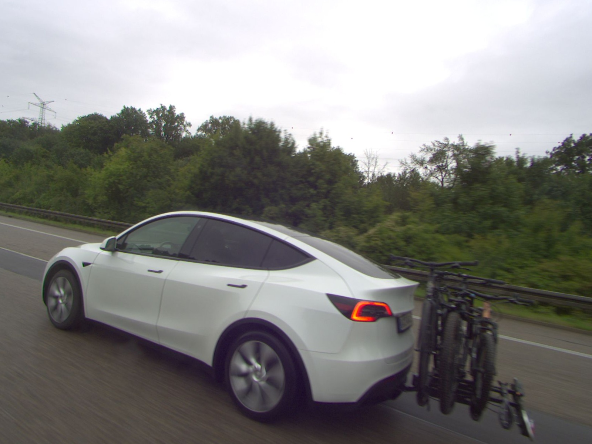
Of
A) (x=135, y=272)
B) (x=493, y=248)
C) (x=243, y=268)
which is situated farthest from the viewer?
(x=493, y=248)

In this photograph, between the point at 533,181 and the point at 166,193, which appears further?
the point at 533,181

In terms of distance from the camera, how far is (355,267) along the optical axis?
3.09m

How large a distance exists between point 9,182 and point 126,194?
18.3 m

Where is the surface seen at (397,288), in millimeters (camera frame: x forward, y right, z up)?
(2612, 719, -458)

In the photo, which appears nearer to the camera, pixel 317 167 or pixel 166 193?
pixel 317 167

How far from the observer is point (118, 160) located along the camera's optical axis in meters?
28.2

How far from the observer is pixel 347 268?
122 inches

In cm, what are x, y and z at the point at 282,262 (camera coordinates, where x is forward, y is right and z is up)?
(305, -12, -32)

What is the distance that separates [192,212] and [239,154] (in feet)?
14.5

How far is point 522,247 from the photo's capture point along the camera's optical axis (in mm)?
15236

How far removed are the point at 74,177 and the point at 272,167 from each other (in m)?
18.8

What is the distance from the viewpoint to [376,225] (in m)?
17.6

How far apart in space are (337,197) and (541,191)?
1990 cm

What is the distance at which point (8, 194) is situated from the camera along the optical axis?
107 feet

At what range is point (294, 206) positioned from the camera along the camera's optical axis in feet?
65.0

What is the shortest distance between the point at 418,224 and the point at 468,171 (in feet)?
15.7

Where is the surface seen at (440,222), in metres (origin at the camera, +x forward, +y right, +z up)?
(19.21, 7.47, -0.02)

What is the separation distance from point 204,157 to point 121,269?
19.3 m

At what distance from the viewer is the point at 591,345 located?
7.72m

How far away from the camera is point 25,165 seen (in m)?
35.0

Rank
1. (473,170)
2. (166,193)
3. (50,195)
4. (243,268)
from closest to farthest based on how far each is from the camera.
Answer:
(243,268) → (473,170) → (166,193) → (50,195)

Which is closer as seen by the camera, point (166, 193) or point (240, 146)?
point (240, 146)
